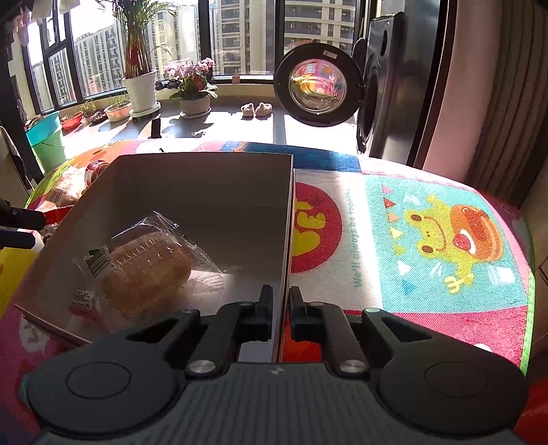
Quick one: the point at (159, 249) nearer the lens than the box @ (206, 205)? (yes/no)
yes
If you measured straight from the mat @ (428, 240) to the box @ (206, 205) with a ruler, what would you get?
252 millimetres
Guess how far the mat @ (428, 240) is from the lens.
252 millimetres
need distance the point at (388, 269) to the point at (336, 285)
57 millimetres
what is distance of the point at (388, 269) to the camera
228 millimetres
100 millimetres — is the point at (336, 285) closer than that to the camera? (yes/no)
no
